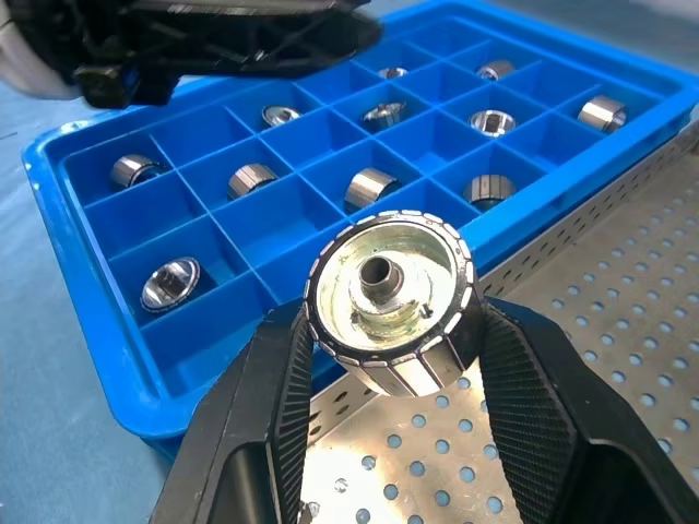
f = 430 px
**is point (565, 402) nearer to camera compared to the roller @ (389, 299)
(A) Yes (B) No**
A

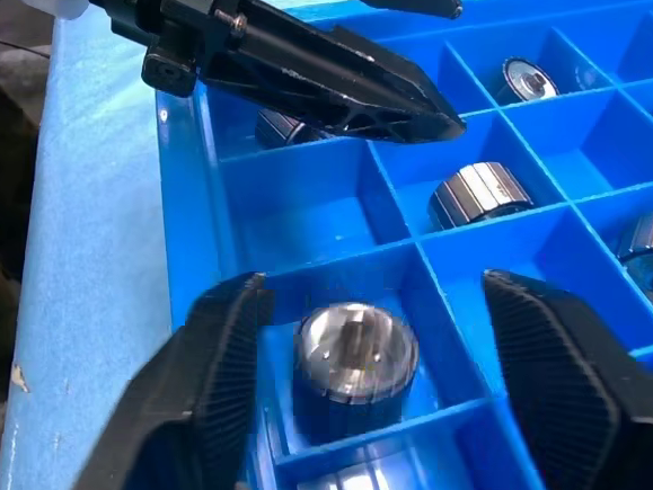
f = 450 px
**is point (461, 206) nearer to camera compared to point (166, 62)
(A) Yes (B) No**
B

